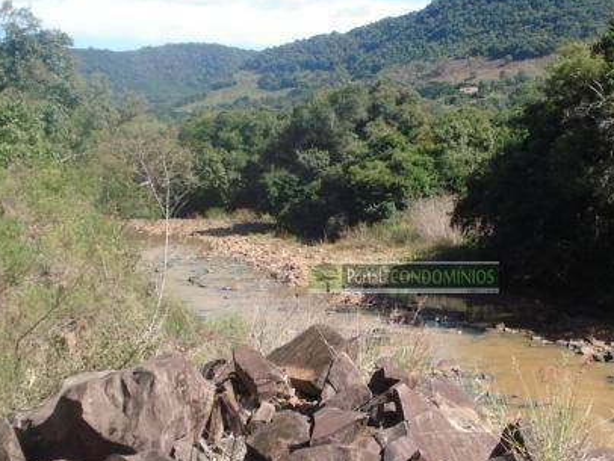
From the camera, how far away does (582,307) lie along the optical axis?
53.4 ft

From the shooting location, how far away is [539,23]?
2416 inches

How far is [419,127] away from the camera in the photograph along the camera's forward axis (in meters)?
29.9

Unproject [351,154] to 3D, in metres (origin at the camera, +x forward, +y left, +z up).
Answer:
(30.85, -1.60, 2.69)

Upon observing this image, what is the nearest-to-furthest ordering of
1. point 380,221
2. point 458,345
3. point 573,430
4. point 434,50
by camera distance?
point 573,430 → point 458,345 → point 380,221 → point 434,50

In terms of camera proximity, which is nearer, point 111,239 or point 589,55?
point 111,239

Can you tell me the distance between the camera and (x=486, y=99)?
44060mm

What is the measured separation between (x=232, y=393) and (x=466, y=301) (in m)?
13.0

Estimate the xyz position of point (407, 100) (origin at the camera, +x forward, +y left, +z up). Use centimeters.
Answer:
(3453, -403, 520)

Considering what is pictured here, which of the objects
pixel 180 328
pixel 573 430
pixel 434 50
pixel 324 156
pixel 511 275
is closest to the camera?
pixel 573 430

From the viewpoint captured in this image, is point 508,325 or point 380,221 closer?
point 508,325

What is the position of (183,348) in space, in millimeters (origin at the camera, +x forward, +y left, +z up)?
(7522, 1054, -1015)

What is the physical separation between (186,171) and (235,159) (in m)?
5.62

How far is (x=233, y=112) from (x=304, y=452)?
140 ft

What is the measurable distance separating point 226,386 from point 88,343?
202 centimetres

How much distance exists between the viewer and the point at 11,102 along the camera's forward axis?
23771mm

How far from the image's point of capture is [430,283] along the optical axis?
65.3 feet

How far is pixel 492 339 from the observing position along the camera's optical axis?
48.2 feet

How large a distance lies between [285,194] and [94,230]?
22444 mm

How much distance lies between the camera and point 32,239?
30.3 ft

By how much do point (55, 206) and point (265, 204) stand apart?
24519 millimetres

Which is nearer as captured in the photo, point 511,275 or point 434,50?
point 511,275

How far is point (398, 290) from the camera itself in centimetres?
1940
